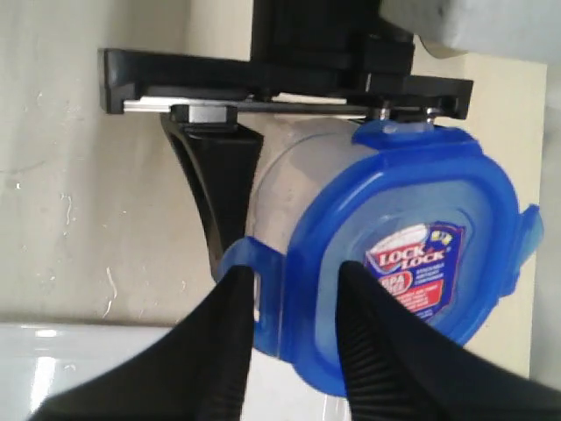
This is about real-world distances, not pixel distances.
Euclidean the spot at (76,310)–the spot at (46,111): 4.2 in.
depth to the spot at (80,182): 9.2 in.
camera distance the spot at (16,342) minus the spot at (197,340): 5.6 in.
